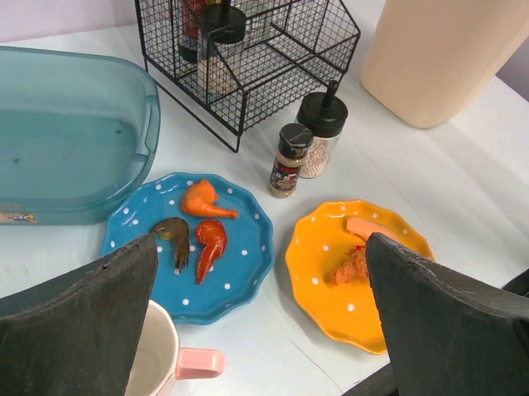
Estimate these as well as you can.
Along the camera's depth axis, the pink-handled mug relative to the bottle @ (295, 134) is closer.
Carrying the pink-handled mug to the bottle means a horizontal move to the right in the frame.
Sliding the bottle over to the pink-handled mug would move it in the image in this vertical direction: down.
